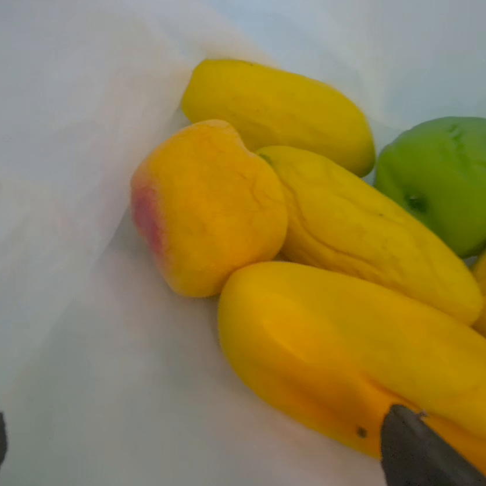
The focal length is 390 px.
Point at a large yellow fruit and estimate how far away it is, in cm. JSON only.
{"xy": [336, 347], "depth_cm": 13.3}
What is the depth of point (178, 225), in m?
0.146
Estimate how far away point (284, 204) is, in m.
0.170
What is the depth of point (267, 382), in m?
0.140
